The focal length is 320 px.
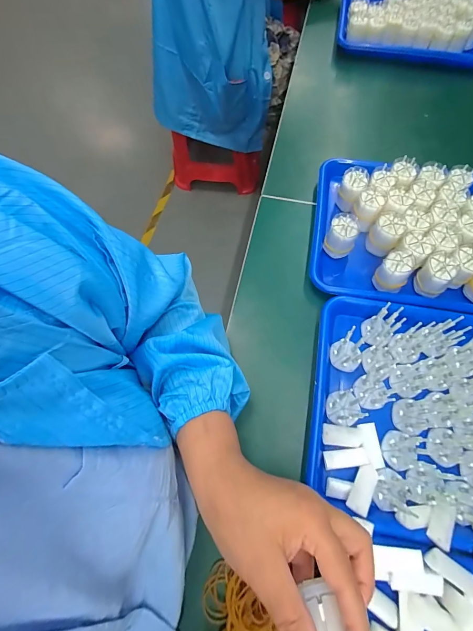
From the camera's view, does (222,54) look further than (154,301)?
Yes

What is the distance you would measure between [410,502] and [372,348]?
160 mm

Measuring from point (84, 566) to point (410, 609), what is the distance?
29.0cm

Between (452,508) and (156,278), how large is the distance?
0.374m

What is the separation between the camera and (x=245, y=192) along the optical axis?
1407 millimetres

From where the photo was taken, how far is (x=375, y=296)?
0.414 meters

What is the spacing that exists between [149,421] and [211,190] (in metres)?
1.341

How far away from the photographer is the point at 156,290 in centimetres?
30.8

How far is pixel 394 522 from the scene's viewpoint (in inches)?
13.34

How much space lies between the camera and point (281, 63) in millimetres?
921

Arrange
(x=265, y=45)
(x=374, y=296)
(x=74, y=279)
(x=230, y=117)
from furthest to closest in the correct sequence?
(x=230, y=117) > (x=265, y=45) > (x=374, y=296) > (x=74, y=279)

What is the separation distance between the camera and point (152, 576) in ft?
0.968

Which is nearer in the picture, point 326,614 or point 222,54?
point 326,614

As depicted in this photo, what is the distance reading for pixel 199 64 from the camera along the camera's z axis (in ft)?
3.010

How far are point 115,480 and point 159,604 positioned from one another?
0.151m

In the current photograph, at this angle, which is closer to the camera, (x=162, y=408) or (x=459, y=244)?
(x=162, y=408)

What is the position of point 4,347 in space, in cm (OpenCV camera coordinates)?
(-12.2, 1.4, 18.9)

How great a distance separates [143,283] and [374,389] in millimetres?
286

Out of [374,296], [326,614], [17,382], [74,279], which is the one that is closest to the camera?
[17,382]

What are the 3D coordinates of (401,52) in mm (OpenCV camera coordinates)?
(360, -576, 603)

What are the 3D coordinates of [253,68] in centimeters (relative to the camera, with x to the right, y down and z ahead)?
(5.3, -75.8, 89.0)

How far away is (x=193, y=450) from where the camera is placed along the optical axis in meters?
0.287

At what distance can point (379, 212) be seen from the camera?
0.422 metres
